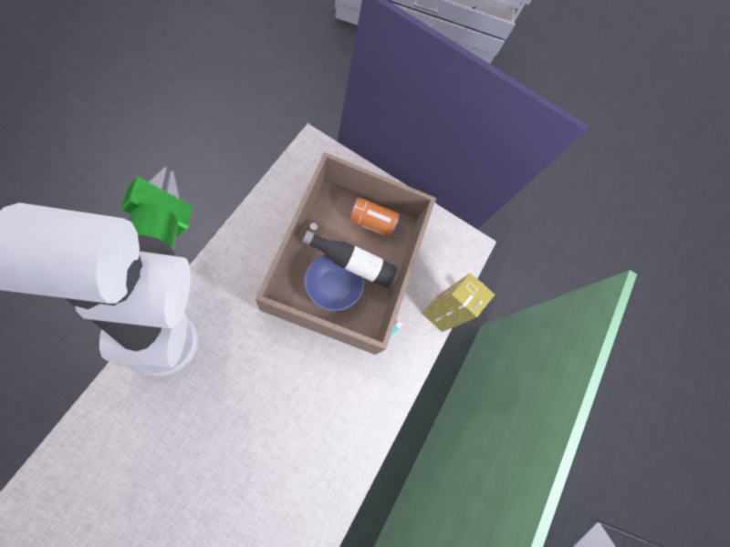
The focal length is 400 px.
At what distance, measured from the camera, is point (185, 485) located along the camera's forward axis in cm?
82.6

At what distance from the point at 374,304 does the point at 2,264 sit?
0.714 m

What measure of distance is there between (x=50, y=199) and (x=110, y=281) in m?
1.430

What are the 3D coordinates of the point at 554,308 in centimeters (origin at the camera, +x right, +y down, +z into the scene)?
(56.7, 10.5, 119.2)

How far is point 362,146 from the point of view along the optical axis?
1.514 metres

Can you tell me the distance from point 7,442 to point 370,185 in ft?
4.734

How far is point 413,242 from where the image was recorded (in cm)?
99.1

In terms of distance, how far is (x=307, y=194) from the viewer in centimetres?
93.6

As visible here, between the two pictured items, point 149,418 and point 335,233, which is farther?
point 335,233

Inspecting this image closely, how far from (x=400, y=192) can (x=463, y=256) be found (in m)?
0.255

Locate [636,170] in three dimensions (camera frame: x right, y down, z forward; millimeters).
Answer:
(1446, -552, 2120)

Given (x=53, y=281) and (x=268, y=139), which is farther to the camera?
(x=268, y=139)

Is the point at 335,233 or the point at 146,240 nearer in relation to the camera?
the point at 146,240

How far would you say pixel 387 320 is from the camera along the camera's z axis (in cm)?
92.4

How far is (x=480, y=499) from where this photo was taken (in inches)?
38.29

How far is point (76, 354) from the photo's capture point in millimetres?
1411

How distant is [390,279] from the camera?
37.21 inches
